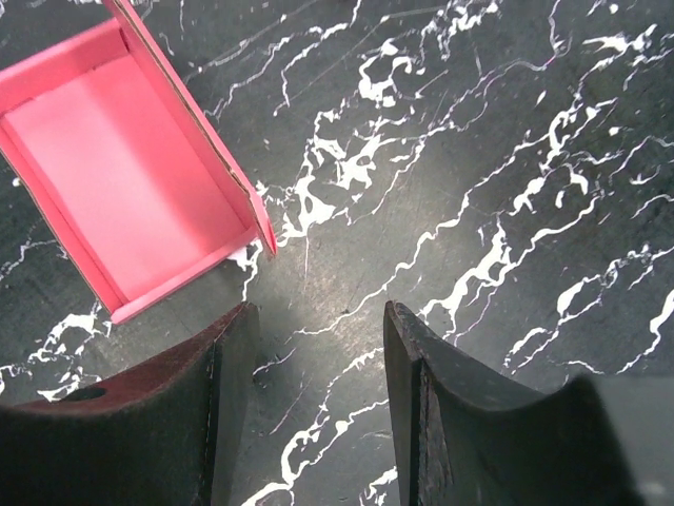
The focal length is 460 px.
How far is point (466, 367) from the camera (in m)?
0.088
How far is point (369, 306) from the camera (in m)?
0.265
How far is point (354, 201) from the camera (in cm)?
26.8
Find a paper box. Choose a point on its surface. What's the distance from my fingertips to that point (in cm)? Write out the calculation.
Where the fingertips would meet: at (317, 311), depth ≈ 14.9 cm
Paper box: at (88, 113), depth ≈ 23.8 cm
Forward = object depth - fingertip depth = 23.8 - 14.9 = 8.9 cm
Right of the fingertips ≈ -12.5 cm
Down from the fingertips ≈ -9.3 cm
Distance = √(forward² + right² + down²) = √(8.9² + (-12.5)² + (-9.3)²) = 17.9 cm
